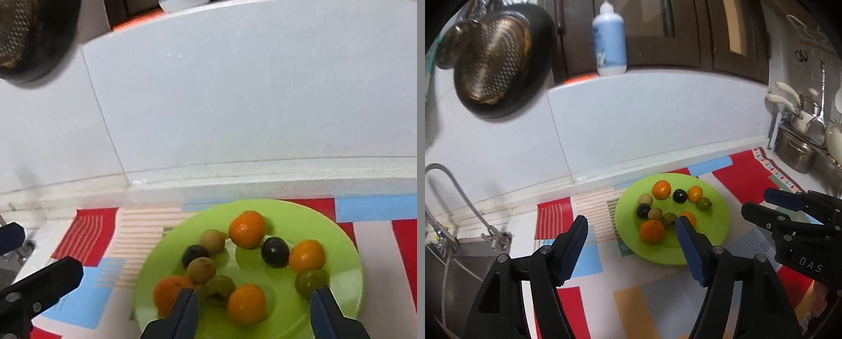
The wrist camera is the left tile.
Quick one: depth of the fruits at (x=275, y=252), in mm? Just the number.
259
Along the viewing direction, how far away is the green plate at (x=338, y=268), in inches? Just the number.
9.2
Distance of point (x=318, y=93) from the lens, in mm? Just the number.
281
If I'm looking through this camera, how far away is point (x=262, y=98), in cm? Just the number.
30.0
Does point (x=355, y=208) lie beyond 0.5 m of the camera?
No
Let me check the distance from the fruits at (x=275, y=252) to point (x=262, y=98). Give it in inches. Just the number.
6.2
